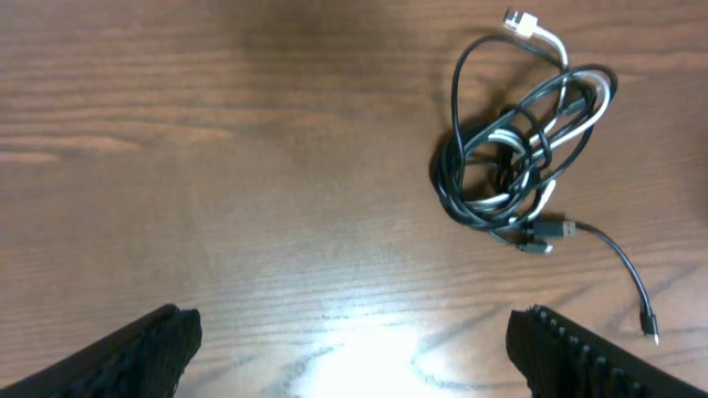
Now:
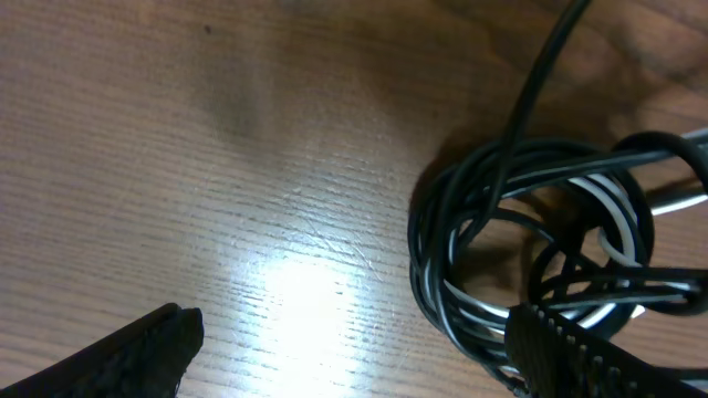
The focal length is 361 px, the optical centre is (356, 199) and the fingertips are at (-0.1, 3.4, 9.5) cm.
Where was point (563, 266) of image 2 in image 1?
[506, 174]
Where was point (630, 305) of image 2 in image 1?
[533, 168]
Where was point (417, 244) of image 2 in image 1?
[441, 191]
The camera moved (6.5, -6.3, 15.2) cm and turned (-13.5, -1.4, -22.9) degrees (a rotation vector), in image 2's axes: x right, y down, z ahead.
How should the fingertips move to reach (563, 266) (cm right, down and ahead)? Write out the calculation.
In image 1: (506, 174)
Lens distortion: small
Without the rotation = (506, 174) rotated by (13.5, 1.4, 22.9) degrees = (535, 153)
Shift in y = 153 - 266 = -113 px
Pixels from centre = 153 - 199 = -46 px
Depth = (focal length * move down - pixels from centre * move ahead) / shift = (361 * (-6.3) - (-46) * 15.2) / (-113) = (-2274.3 - (-699.2)) / (-113) = -1575.1 / (-113) = 13.9 cm
Right of the camera = (x - centre x) * depth / focal length = (563 - 356) * 13.9 / 361 = 8.0 cm
Down from the camera = (y - centre y) * depth / focal length = (266 - 199) * 13.9 / 361 = 2.6 cm
From the fingertips = (right, down, depth) - fingertips = (8.0, 2.6, 13.9) - (-0.1, 3.4, 9.5) = (8.1, -0.8, 4.4) cm
Is that point where the fingertips would close? no
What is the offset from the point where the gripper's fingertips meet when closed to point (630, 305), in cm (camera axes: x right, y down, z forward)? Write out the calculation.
In image 1: (533, 168)
Lens distortion: small
Without the rotation = (533, 168) rotated by (13.5, 1.4, 22.9) degrees = (564, 158)
Shift in y = 158 - 305 = -147 px
Pixels from centre = 158 - 199 = -41 px
Depth = (focal length * move down - pixels from centre * move ahead) / shift = (361 * (-6.3) - (-41) * 15.2) / (-147) = (-2274.3 - (-623.2)) / (-147) = -1651.1 / (-147) = 11.2 cm
Right of the camera = (x - centre x) * depth / focal length = (630 - 356) * 11.2 / 361 = 8.5 cm
Down from the camera = (y - centre y) * depth / focal length = (305 - 199) * 11.2 / 361 = 3.3 cm
From the fingertips = (right, down, depth) - fingertips = (8.5, 3.3, 11.2) - (-0.1, 3.4, 9.5) = (8.6, -0.1, 1.7) cm
Is that point where the fingertips would close? no
